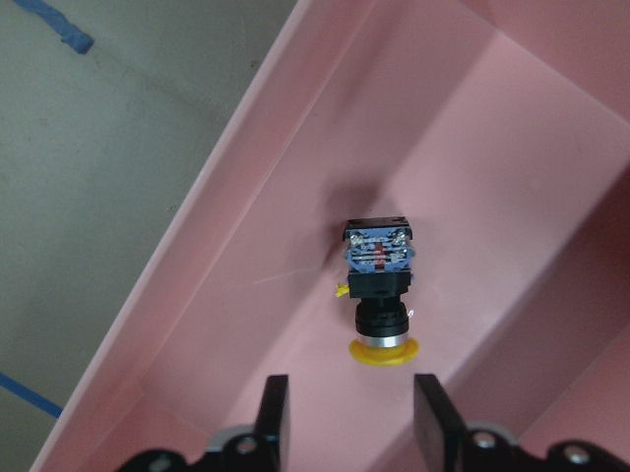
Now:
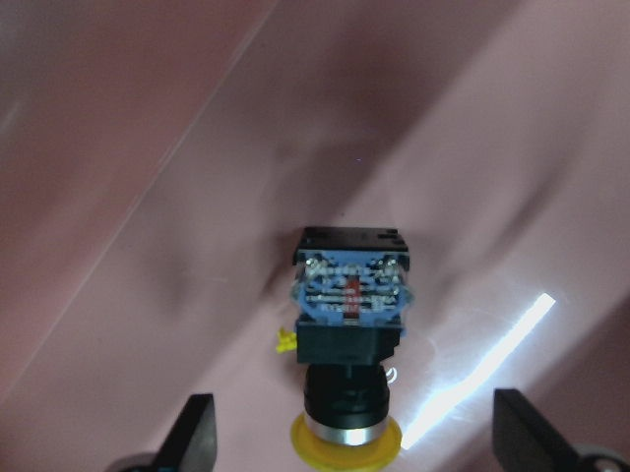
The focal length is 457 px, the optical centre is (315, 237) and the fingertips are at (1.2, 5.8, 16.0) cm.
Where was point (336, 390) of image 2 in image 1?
[375, 314]
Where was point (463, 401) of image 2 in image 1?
[460, 327]
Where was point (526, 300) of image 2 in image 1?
[494, 256]
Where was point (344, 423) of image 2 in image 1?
[381, 333]
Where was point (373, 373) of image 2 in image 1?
[396, 302]
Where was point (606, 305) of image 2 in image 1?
[548, 255]
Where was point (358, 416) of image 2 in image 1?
[389, 328]
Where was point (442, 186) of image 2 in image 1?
[429, 189]
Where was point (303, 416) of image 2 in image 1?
[356, 339]
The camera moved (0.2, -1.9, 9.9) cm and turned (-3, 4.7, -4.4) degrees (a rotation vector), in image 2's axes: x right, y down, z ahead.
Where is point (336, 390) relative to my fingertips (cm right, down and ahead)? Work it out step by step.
Same point in image 1: (375, 314)
Lens distortion: small
With the camera's turn undone = (375, 314) rotated by (3, -4.7, 4.4) degrees = (332, 292)
Parallax in y = 292 - 390 = -98 px
Pixels from centre = 292 - 237 = 55 px
Depth = (focal length * move down - pixels from centre * move ahead) / parallax = (457 * (-1.9) - 55 * 9.9) / (-98) = (-868.3 - 544.5) / (-98) = -1412.8 / (-98) = 14.4 cm
Right of the camera = (x - centre x) * depth / focal length = (336 - 315) * 14.4 / 457 = 0.7 cm
Down from the camera = (y - centre y) * depth / focal length = (390 - 237) * 14.4 / 457 = 4.8 cm
From the fingertips = (right, down, depth) - fingertips = (0.7, 4.8, 14.4) - (1.2, 5.8, 16.0) = (-0.5, -1.0, -1.6) cm
Between the fingers? maybe
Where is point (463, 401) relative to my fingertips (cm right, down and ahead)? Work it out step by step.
Same point in image 1: (460, 327)
Lens distortion: small
With the camera's turn undone = (460, 327) rotated by (3, -4.7, 4.4) degrees = (412, 310)
Parallax in y = 310 - 401 = -91 px
Pixels from centre = 310 - 237 = 73 px
Depth = (focal length * move down - pixels from centre * move ahead) / parallax = (457 * (-1.9) - 73 * 9.9) / (-91) = (-868.3 - 722.7) / (-91) = -1591 / (-91) = 17.5 cm
Right of the camera = (x - centre x) * depth / focal length = (463 - 315) * 17.5 / 457 = 5.7 cm
Down from the camera = (y - centre y) * depth / focal length = (401 - 237) * 17.5 / 457 = 6.3 cm
From the fingertips = (right, down, depth) - fingertips = (5.7, 6.3, 17.5) - (1.2, 5.8, 16.0) = (4.5, 0.5, 1.5) cm
Between the fingers? maybe
